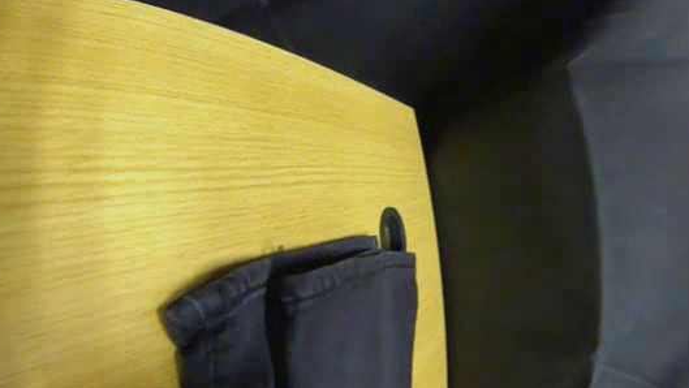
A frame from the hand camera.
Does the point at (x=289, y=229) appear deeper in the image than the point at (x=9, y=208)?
yes
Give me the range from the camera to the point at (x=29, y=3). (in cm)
9.6 cm
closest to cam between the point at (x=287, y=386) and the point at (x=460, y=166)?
the point at (x=287, y=386)
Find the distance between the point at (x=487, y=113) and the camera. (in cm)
41.9 cm
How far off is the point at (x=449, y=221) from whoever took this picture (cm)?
45.5 cm
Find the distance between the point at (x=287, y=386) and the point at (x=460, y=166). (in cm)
34.5 cm
